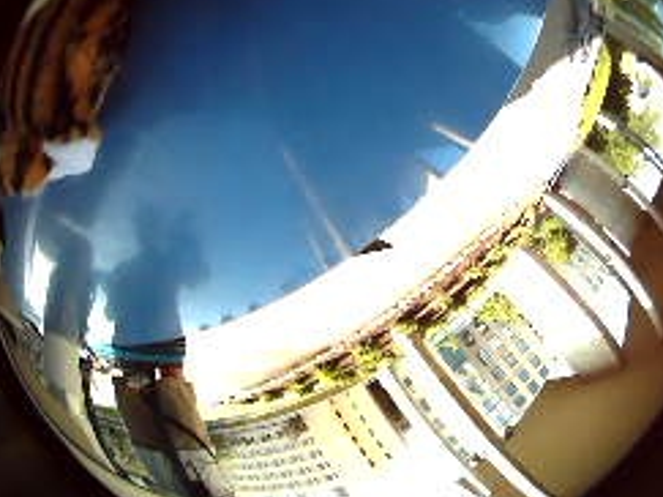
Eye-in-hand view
How much distance separates the camera from the spot at pixel (203, 230)?
about 12.0 cm
Estimate how far the spot at pixel (364, 9) lies from the spot at pixel (388, 337) in the physical scene.
about 567.9 cm
Which is more close to camera, the spot at pixel (317, 83) or the spot at pixel (285, 222)?
the spot at pixel (317, 83)
Which object, the spot at pixel (364, 9) or the spot at pixel (375, 219), has more distance to the camera?
the spot at pixel (375, 219)
How far into the scene is the spot at pixel (388, 337), counting from the camera?
about 502.3 cm
